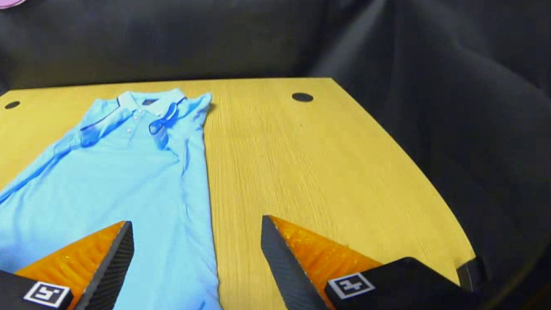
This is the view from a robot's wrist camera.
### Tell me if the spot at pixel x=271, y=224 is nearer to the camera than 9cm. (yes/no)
No

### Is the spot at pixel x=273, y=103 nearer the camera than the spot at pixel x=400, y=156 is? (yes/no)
No

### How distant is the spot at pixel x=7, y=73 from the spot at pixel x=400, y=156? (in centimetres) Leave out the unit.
112.4

